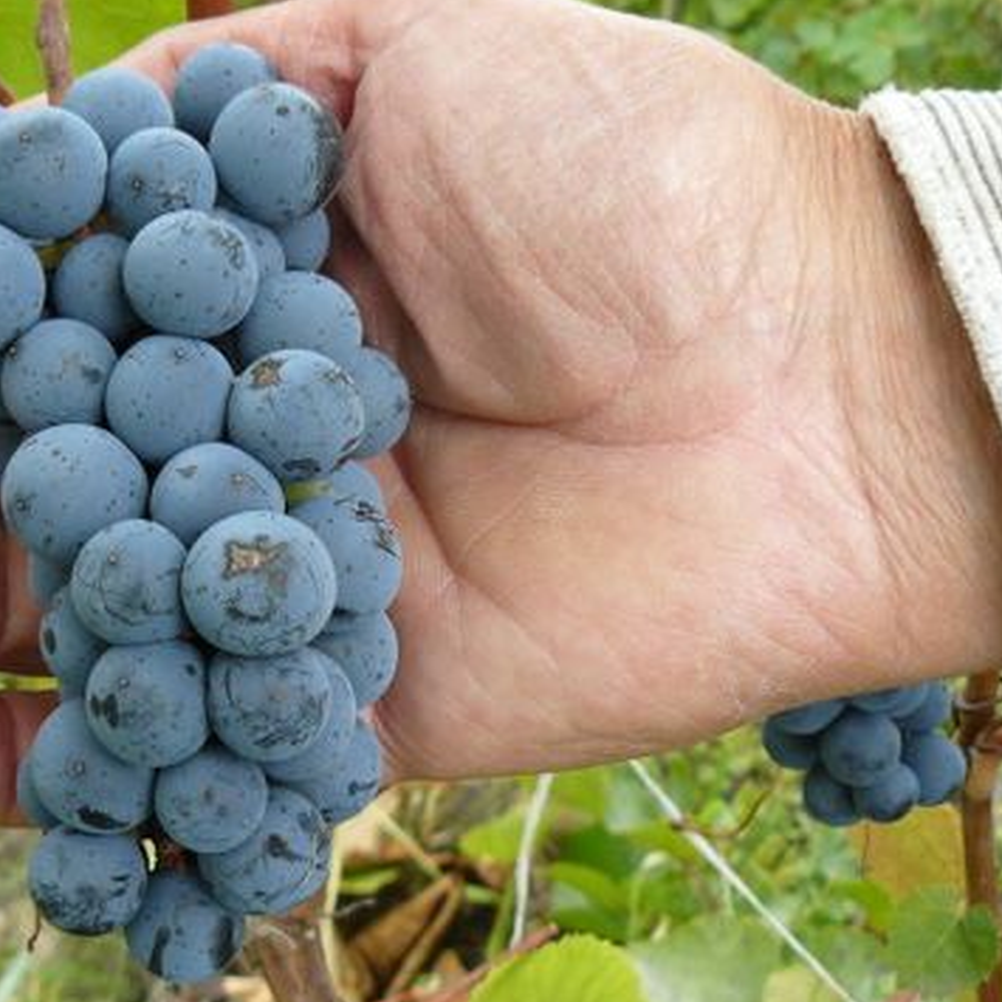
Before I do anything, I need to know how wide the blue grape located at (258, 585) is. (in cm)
roughly 1.6 centimeters
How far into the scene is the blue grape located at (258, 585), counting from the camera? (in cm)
roughly 26.5 centimeters
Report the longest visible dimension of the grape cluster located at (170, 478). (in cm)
roughly 10.0 centimeters
